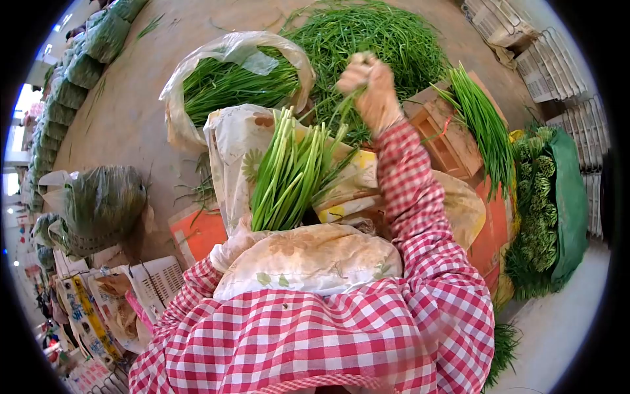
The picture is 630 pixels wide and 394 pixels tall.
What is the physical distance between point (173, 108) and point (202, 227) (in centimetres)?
51.9

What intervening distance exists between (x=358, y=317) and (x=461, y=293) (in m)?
0.098

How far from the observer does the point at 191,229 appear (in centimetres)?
81.6

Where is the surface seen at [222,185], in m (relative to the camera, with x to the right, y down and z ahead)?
(-0.182, -0.028, 0.392)

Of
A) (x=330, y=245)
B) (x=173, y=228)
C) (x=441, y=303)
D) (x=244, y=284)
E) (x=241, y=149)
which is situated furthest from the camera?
(x=173, y=228)

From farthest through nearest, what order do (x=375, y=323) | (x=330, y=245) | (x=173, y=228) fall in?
(x=173, y=228) → (x=330, y=245) → (x=375, y=323)

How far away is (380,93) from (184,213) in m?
0.934

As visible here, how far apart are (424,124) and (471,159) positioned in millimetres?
203

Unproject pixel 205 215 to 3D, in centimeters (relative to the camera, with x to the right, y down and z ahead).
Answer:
(-45.9, 7.4, 80.8)

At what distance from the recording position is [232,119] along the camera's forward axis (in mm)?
354

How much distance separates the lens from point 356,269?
0.206 meters

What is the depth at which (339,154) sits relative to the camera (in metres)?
0.500

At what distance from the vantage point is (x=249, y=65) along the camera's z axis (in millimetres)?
576

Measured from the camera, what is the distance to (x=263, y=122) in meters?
0.377

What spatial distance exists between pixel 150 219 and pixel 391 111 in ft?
3.783

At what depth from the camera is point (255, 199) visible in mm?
295

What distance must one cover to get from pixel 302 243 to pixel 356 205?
0.153m

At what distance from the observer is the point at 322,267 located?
205 millimetres

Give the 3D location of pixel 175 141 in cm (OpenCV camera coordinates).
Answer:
(-48.5, -21.0, 58.9)

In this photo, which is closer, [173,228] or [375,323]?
[375,323]

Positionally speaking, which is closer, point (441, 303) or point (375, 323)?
point (375, 323)

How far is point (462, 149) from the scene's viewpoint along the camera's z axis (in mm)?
460
